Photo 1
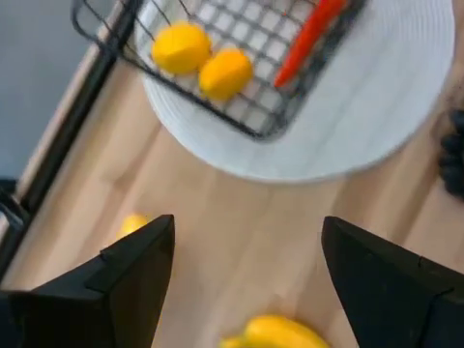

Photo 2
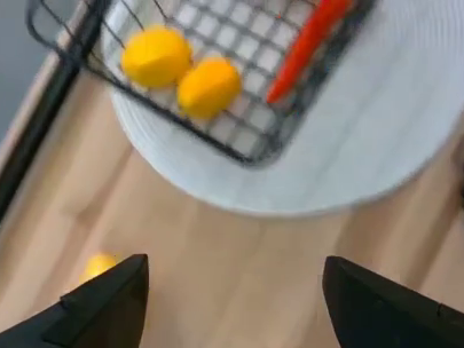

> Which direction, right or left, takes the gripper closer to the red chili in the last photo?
Right
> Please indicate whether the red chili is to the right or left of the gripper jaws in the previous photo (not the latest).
Right
